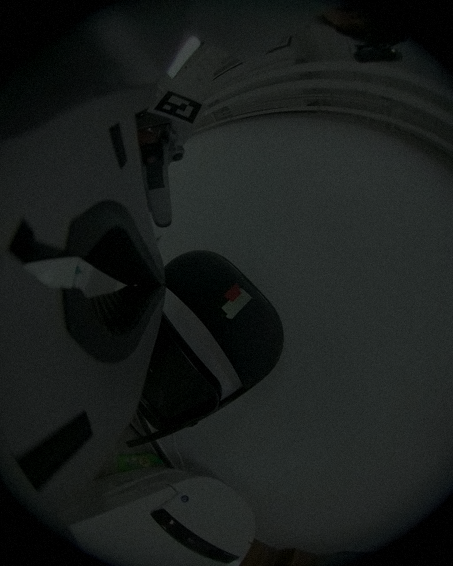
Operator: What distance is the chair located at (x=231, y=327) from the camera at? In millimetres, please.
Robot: approx. 357mm
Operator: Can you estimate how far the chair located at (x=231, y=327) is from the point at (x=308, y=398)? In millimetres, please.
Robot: approx. 301mm
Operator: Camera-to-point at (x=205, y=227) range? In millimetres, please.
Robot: approx. 643mm
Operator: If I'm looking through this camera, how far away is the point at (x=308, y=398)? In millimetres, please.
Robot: approx. 269mm
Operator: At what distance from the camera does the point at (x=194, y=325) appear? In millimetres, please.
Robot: approx. 484mm
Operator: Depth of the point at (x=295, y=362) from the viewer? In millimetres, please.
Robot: approx. 320mm
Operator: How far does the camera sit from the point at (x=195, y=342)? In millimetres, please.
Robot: approx. 472mm
